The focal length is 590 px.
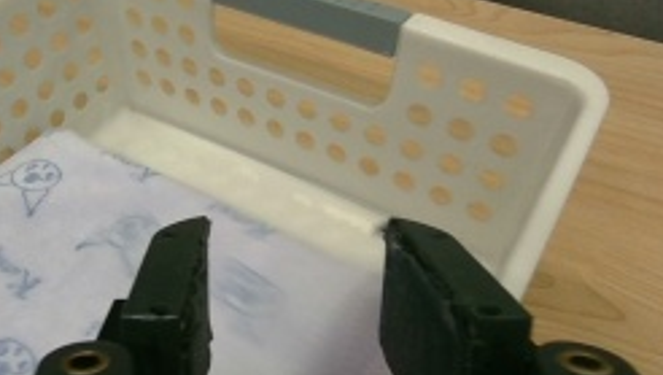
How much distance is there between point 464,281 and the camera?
0.084 meters

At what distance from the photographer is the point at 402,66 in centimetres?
20.3

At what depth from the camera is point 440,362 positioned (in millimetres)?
81

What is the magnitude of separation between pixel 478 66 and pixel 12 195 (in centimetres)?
16.8

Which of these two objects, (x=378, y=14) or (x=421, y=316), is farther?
(x=378, y=14)

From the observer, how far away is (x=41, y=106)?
0.787ft

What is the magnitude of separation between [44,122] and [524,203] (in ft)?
0.641

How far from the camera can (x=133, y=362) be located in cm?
6.8

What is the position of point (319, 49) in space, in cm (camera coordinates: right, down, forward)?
(-0.8, -7.5, 33.1)

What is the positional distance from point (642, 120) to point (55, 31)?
269 mm

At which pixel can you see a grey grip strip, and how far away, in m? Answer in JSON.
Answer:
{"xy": [311, 6], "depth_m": 0.208}

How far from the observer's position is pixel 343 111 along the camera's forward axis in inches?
8.89

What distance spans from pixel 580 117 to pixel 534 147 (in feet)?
0.087

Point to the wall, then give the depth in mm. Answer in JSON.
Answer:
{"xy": [543, 109], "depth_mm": 187}

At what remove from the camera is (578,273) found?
0.768 feet

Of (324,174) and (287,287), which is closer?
(287,287)

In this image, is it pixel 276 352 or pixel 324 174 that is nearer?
pixel 276 352

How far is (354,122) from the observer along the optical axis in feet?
0.741

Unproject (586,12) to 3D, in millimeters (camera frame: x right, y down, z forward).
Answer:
(574, -398, 1466)
